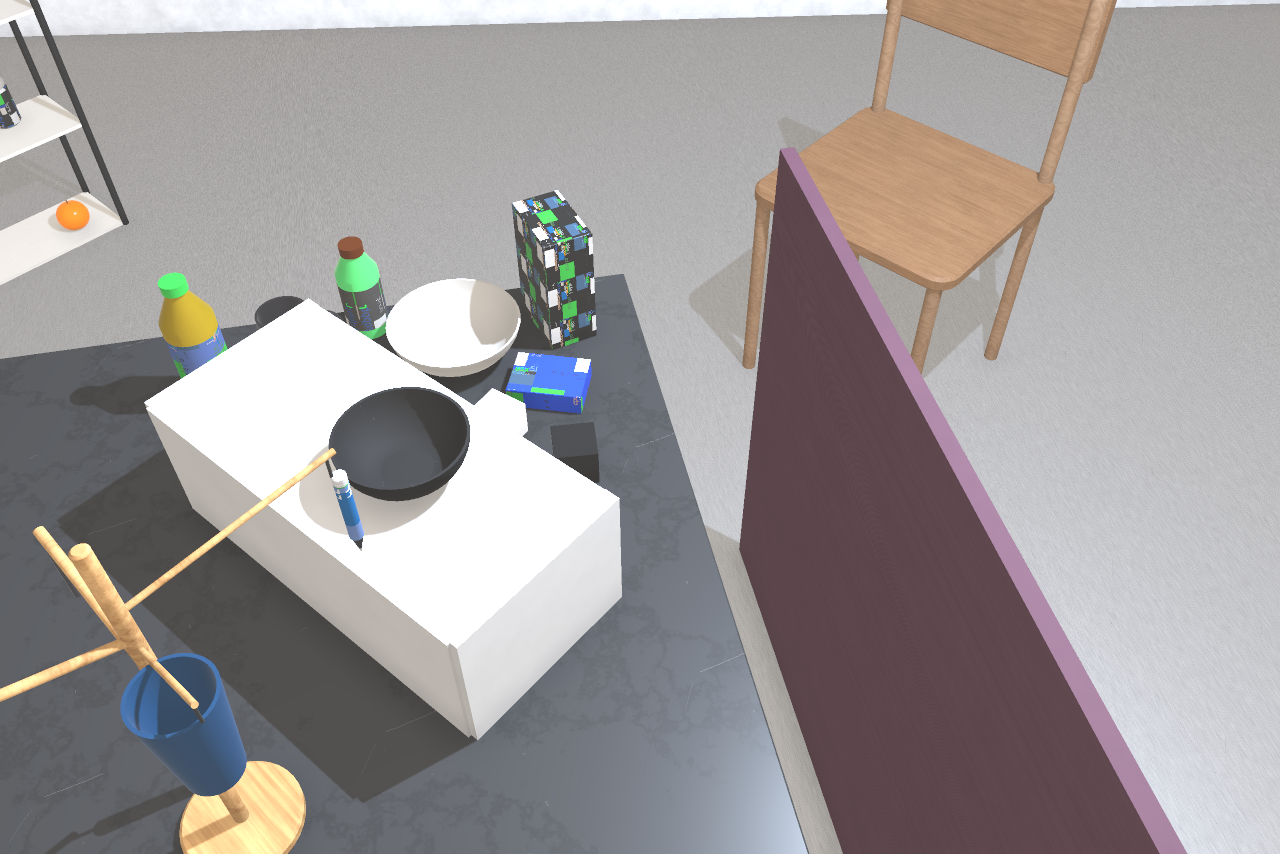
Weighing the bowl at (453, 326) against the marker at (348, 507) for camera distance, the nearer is the marker.
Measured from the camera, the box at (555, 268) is 134 centimetres away.
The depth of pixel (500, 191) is 289 centimetres.
